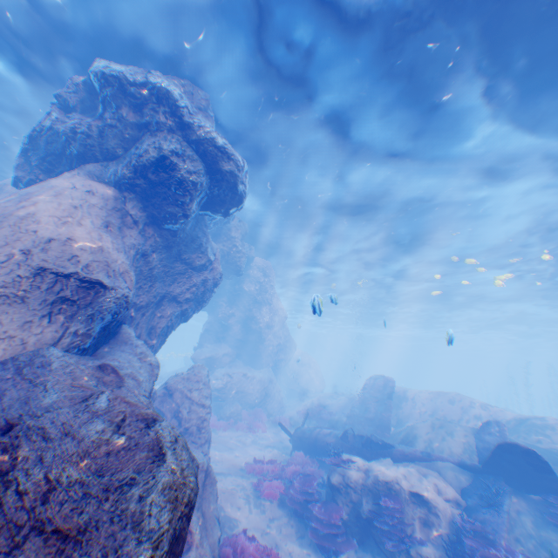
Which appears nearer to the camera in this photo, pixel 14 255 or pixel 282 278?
pixel 14 255

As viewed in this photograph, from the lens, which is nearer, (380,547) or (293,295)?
(380,547)

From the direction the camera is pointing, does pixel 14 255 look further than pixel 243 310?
No

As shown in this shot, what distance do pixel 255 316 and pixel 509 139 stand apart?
18.6 m

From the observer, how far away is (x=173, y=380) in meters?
11.5

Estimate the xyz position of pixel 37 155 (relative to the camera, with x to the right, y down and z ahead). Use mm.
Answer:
(-7453, -3814, 8625)

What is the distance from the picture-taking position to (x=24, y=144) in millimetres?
8648

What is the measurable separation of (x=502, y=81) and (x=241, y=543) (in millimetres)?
15208

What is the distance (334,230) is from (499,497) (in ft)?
47.4

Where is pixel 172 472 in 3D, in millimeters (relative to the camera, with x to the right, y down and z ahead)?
(-1061, 1927, 2771)

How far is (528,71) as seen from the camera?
841 cm

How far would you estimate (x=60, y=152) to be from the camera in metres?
8.41

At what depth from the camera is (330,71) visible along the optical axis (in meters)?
8.91

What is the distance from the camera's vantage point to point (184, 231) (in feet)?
32.3

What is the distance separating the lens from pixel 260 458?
14.2 meters

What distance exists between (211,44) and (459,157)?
10405 mm

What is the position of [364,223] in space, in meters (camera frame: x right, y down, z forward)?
(5.36, -3.46, 17.42)

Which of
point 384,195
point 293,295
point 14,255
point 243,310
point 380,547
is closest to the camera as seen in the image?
point 14,255

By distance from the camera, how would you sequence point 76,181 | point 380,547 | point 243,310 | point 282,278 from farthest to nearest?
1. point 282,278
2. point 243,310
3. point 380,547
4. point 76,181

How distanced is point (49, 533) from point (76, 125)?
945cm

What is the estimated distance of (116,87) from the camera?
302 inches

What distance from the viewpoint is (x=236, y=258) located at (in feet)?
57.6

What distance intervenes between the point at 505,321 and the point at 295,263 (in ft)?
107
